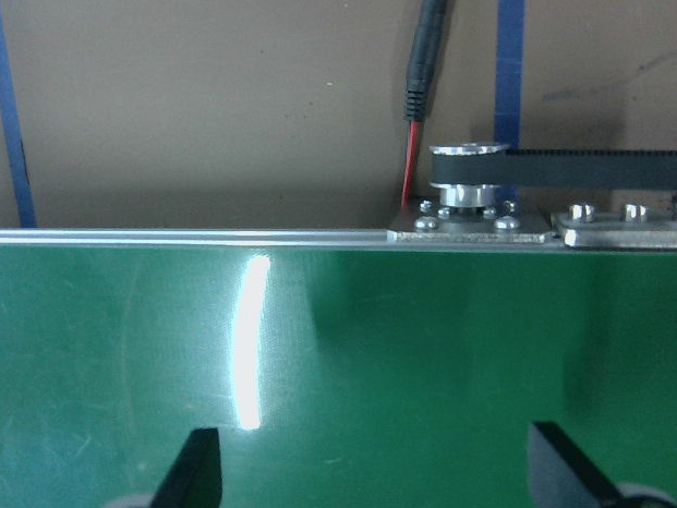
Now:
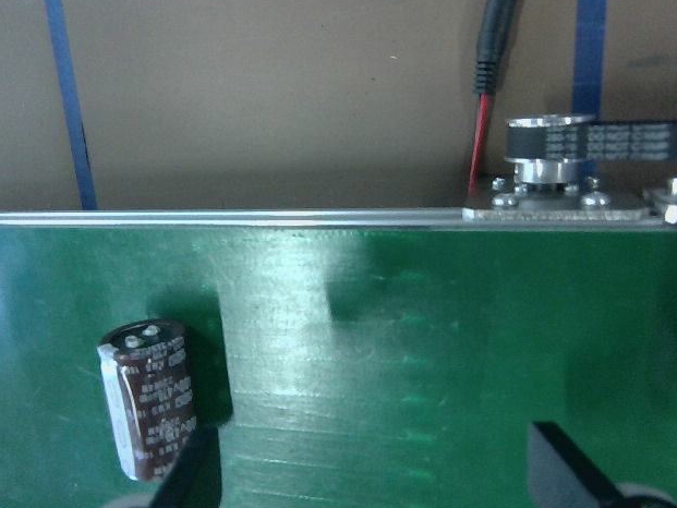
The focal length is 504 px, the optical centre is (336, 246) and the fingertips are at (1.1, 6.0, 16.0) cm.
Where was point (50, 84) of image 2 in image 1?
out of view
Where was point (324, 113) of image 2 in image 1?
[264, 135]
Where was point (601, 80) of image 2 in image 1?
[519, 110]
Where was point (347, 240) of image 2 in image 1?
[297, 258]
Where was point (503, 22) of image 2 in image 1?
[429, 55]
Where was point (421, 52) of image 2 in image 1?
[355, 80]
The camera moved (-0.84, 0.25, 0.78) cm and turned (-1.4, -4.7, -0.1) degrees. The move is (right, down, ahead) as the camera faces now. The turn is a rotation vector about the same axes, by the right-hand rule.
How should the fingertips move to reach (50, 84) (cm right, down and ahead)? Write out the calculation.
Same point in image 1: out of view, so can't triangulate
Estimated depth ≈ 25.9 cm
Right of the camera = (x - centre x) * depth / focal length = (50 - 336) * 25.9 / 504 = -14.7 cm
Down from the camera = (y - centre y) * depth / focal length = (84 - 246) * 25.9 / 504 = -8.3 cm
Offset = (right, down, depth) - fingertips = (-14.7, -8.3, 25.9) - (1.1, 6.0, 16.0) = (-15.8, -14.3, 9.9) cm
Between the fingers? no
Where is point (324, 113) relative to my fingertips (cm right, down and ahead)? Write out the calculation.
Same point in image 1: (264, 135)
Lens distortion: small
Corrected for the turn = (264, 135) rotated by (1.4, 4.7, 0.1) degrees = (306, 123)
Parallax in x = 306 - 324 = -18 px
Pixels from centre = 306 - 336 = -30 px
Depth = (focal length * move right - pixels from centre * move ahead) / parallax = (504 * (-0.84) - (-30) * 0.78) / (-18) = (-423.36 - (-23.4)) / (-18) = -399.96 / (-18) = 22.2 cm
Right of the camera = (x - centre x) * depth / focal length = (324 - 336) * 22.2 / 504 = -0.5 cm
Down from the camera = (y - centre y) * depth / focal length = (113 - 246) * 22.2 / 504 = -5.9 cm
Offset = (right, down, depth) - fingertips = (-0.5, -5.9, 22.2) - (1.1, 6.0, 16.0) = (-1.6, -11.9, 6.2) cm
Between the fingers? no
